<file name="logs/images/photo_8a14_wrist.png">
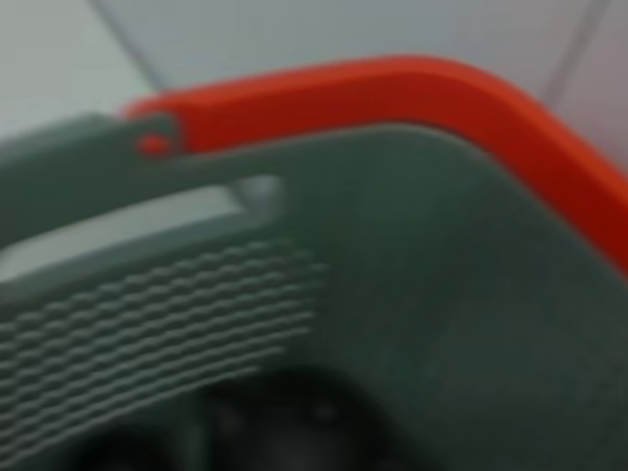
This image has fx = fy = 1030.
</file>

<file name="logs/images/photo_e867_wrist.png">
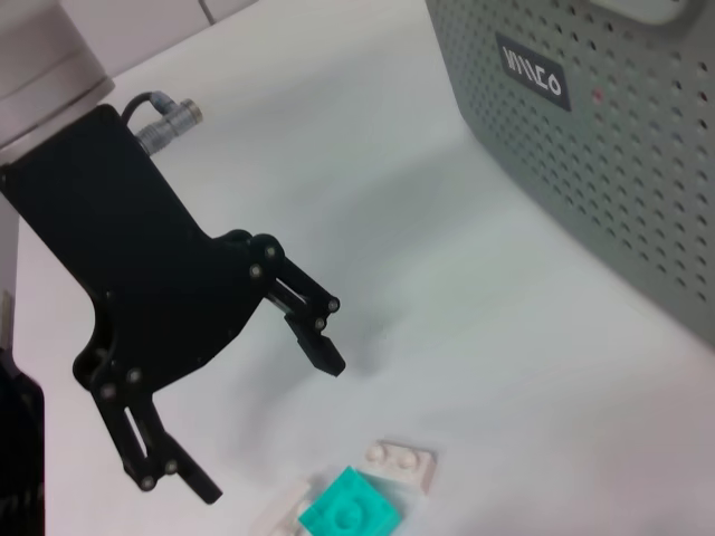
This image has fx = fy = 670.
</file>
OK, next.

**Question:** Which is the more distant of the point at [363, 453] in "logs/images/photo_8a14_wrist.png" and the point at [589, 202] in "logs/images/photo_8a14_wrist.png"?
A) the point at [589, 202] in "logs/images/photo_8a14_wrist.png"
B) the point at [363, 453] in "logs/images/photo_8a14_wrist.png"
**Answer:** B) the point at [363, 453] in "logs/images/photo_8a14_wrist.png"

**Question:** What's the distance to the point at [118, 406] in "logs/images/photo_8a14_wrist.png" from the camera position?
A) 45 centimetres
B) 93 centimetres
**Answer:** A) 45 centimetres

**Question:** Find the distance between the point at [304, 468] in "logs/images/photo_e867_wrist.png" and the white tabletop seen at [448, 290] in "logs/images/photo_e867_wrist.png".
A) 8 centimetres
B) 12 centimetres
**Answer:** B) 12 centimetres

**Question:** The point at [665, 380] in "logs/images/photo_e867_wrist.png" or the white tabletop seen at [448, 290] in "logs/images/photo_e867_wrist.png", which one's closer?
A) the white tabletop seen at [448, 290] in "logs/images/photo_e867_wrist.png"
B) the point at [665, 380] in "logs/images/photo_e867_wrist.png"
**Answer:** B) the point at [665, 380] in "logs/images/photo_e867_wrist.png"

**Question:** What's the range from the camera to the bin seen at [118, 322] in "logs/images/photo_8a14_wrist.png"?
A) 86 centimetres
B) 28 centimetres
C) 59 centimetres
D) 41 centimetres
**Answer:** D) 41 centimetres

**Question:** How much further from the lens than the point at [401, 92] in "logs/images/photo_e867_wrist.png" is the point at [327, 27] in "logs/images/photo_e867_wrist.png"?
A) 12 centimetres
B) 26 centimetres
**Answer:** A) 12 centimetres

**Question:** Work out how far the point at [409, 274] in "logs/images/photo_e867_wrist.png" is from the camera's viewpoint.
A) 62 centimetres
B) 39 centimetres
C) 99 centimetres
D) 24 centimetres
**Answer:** B) 39 centimetres

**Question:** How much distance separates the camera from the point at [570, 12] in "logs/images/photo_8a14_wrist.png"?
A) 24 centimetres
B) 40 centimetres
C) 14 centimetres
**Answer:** B) 40 centimetres

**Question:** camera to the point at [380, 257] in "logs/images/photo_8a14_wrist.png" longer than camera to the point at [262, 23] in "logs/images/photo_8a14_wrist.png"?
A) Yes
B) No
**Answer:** B) No

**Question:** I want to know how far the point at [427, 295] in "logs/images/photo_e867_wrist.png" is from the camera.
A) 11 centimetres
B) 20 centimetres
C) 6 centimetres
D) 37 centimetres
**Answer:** D) 37 centimetres

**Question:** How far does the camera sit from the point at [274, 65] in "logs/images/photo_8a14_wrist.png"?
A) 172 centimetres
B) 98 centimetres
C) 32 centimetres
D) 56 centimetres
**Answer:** D) 56 centimetres

